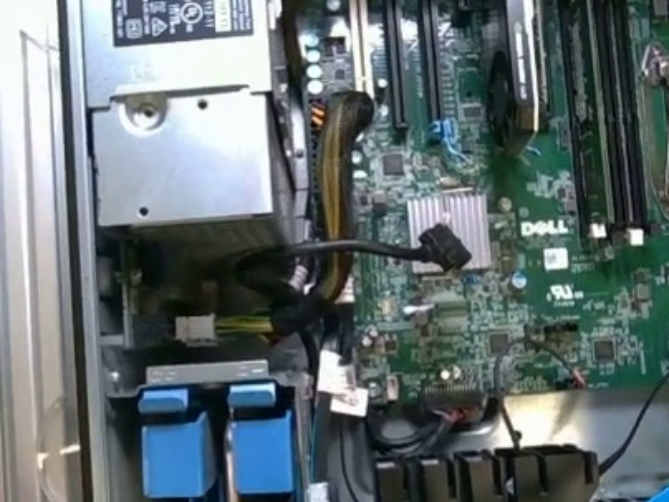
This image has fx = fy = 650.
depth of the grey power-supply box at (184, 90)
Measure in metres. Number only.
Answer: 0.236
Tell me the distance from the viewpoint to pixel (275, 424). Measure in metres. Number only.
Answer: 0.231
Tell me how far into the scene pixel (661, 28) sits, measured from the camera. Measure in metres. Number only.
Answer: 0.396
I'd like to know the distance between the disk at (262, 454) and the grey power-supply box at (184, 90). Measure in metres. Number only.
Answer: 0.134
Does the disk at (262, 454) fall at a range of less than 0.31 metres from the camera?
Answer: yes
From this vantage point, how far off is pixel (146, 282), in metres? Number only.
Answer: 0.263
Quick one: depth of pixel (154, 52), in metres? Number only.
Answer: 0.237
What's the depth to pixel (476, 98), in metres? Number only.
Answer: 0.391
